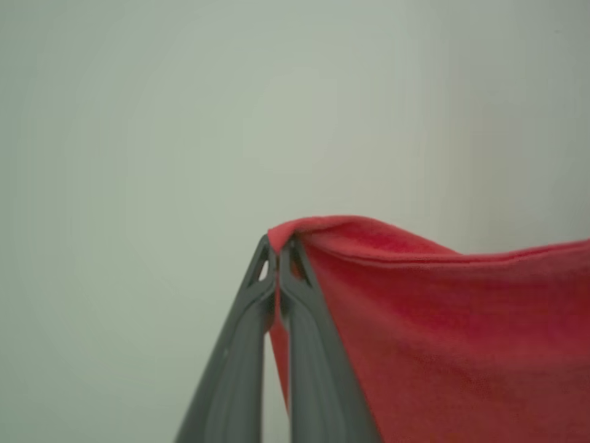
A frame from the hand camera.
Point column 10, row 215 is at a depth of thirty centimetres.
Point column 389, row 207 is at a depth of thirty-nine centimetres.
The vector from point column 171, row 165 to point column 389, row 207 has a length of twenty-seven centimetres.
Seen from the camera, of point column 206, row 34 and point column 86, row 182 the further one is point column 206, row 34.
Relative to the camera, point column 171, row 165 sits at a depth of thirty-four centimetres.
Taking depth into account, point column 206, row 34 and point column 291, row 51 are twelve centimetres apart.
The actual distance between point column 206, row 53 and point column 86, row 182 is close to twenty-one centimetres.
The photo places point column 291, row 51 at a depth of thirty-nine centimetres.
